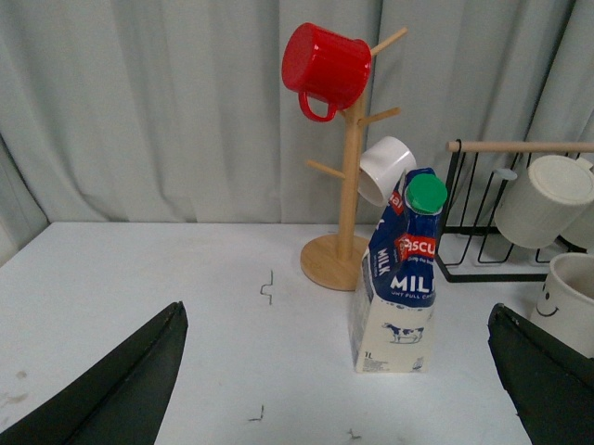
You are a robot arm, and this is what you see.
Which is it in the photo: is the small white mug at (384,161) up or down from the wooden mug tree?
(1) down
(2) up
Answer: 2
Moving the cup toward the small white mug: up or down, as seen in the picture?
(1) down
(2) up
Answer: 1
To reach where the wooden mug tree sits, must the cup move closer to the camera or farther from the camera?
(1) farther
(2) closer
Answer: 1
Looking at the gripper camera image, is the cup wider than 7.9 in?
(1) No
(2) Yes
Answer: 1
